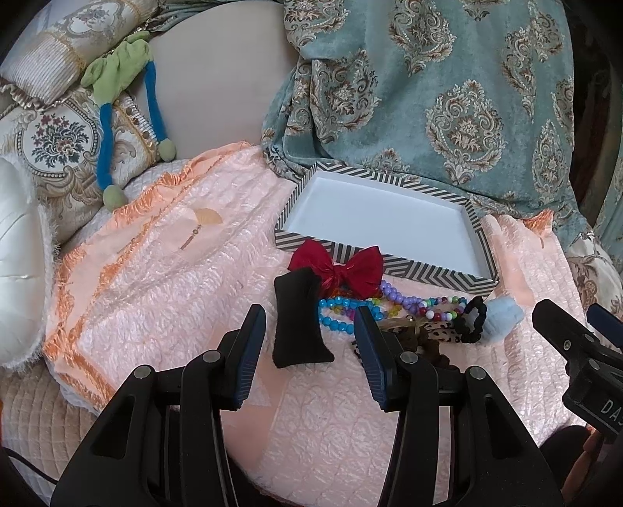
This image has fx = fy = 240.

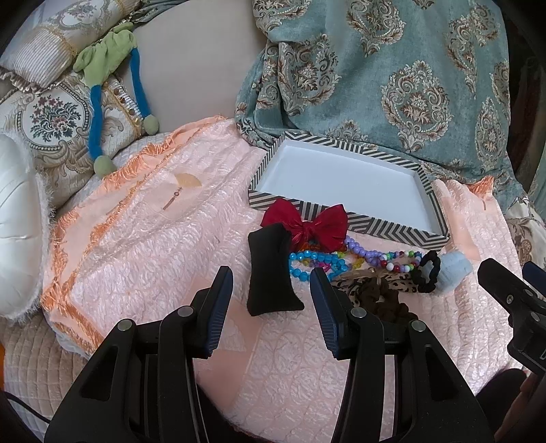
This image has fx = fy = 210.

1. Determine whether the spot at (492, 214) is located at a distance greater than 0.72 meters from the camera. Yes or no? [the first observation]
no
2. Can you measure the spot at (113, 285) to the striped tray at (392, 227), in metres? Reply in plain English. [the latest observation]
Roughly 0.383 meters in a straight line.
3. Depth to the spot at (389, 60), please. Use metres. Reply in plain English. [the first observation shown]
Roughly 0.359 meters from the viewpoint.
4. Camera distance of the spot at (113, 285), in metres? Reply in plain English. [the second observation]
Approximately 0.201 meters.
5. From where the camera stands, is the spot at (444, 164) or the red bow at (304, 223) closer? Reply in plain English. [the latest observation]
I'd say the red bow at (304, 223).
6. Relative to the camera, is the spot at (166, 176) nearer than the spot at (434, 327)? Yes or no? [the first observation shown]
no
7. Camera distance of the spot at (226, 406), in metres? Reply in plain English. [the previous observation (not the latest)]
About 0.063 meters from the camera.
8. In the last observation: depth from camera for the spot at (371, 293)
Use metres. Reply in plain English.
Approximately 0.204 meters.
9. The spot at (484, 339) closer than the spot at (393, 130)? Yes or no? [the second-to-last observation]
yes
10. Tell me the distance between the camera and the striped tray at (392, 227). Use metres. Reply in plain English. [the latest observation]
Approximately 0.264 meters.
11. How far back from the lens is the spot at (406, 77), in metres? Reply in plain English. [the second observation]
Maybe 0.356 meters.
